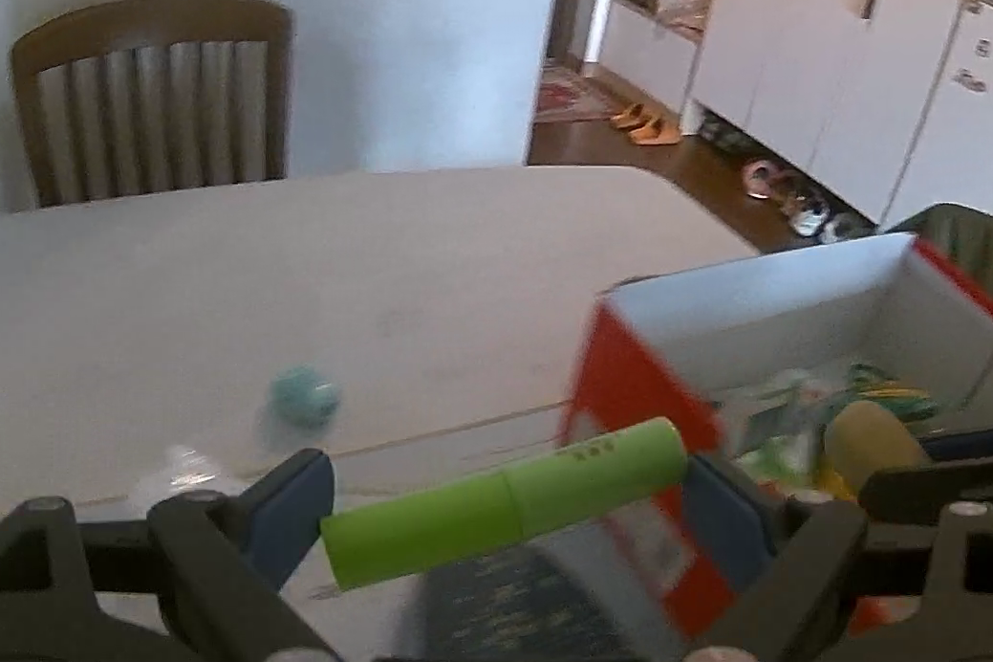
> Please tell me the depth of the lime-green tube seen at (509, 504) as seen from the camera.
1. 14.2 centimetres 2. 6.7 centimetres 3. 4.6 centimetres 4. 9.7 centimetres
1.
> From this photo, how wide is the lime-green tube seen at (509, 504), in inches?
0.6 inches
